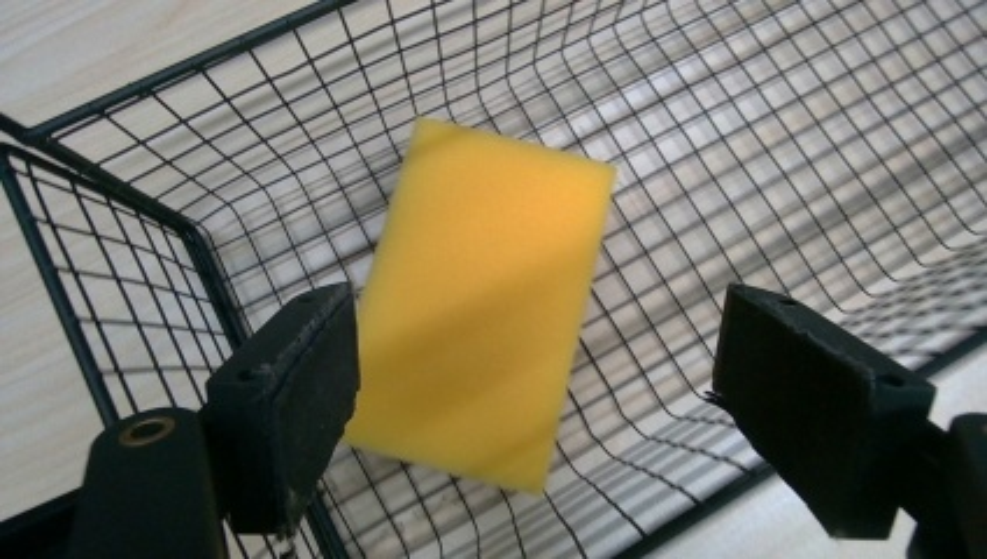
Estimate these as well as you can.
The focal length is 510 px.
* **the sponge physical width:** 6.7 cm
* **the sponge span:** 10.5 cm
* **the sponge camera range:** 15.7 cm
